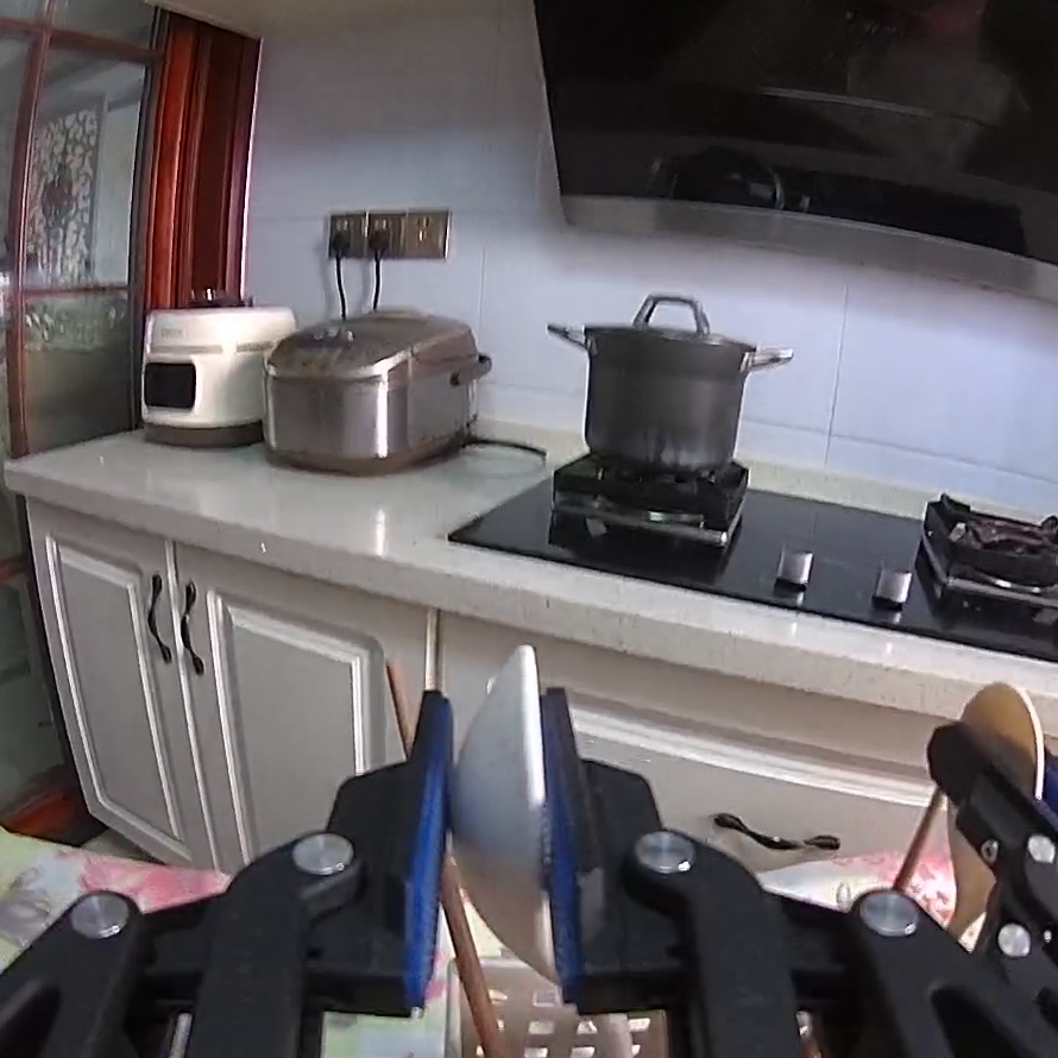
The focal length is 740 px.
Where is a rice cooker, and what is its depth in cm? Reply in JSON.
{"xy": [366, 395], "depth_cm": 94.6}
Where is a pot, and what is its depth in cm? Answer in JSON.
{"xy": [666, 395], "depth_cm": 78.5}
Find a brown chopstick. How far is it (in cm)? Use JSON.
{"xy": [485, 1013], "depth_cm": 18.9}
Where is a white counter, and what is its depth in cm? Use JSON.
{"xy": [283, 514], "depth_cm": 81.6}
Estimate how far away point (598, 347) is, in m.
0.82
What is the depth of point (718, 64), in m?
0.77
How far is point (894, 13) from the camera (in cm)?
62.0
